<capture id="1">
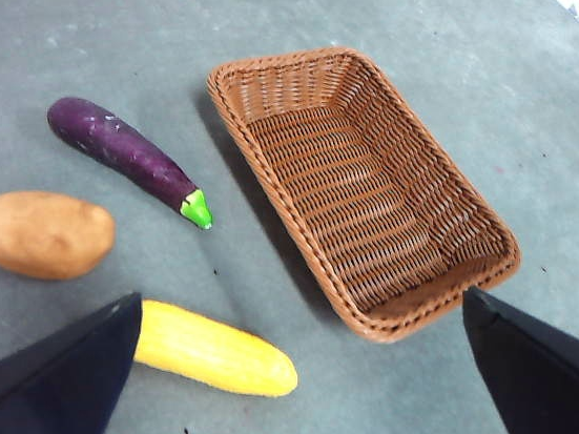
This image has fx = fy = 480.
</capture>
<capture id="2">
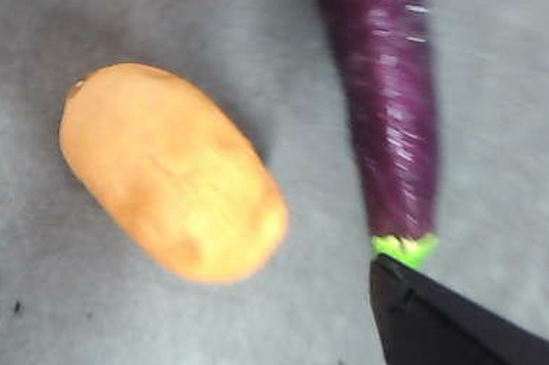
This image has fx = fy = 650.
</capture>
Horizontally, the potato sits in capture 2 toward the left.
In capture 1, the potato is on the left.
